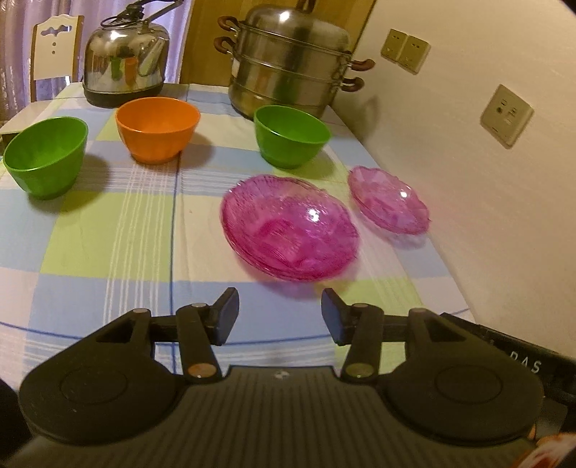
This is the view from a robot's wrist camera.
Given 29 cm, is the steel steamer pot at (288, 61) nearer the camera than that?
no
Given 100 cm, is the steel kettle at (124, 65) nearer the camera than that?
yes
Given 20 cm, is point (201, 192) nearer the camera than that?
no
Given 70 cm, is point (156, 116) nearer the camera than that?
yes
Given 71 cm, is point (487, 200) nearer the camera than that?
yes
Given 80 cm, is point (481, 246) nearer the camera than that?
yes
